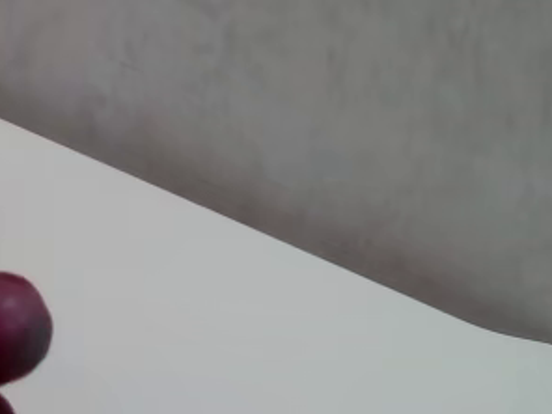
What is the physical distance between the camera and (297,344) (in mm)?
515

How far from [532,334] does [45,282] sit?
26.8 centimetres

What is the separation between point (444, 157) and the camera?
1.998ft

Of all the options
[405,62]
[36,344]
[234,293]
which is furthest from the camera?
[405,62]

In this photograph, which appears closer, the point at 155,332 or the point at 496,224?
the point at 155,332

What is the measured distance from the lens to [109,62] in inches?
26.98

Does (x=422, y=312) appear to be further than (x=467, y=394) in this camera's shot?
Yes

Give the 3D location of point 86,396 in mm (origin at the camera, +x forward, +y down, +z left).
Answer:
(421, 68, 67)

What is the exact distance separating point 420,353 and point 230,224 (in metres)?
0.144

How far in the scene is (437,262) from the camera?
628 millimetres

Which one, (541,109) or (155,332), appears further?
(541,109)

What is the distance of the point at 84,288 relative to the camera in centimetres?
50.6

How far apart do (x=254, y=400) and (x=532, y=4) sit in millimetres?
254

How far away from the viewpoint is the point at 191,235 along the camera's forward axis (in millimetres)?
603

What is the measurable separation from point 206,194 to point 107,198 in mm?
77

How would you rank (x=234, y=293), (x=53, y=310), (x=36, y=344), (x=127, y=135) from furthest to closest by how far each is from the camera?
(x=127, y=135) → (x=234, y=293) → (x=53, y=310) → (x=36, y=344)

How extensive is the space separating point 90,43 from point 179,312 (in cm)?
23.8

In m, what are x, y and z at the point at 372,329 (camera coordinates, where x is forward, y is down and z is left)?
(0.557, 0.060, -0.047)

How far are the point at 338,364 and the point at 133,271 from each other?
10.7 centimetres

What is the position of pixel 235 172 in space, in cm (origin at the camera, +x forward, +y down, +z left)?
(66.7, -2.0, 2.3)

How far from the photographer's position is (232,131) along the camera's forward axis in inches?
26.04

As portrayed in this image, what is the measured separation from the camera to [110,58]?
0.684 meters

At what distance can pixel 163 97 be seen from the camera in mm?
676
